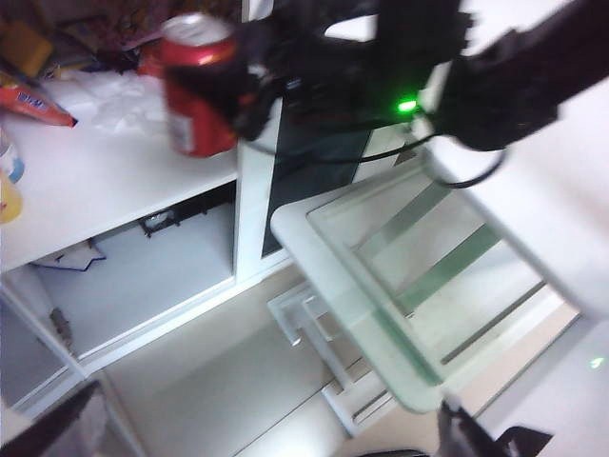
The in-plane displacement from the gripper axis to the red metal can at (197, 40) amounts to 3 inches left and 2 inches up.
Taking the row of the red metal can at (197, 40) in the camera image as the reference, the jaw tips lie below it.
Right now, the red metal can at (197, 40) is 11 inches from the gripper tips.
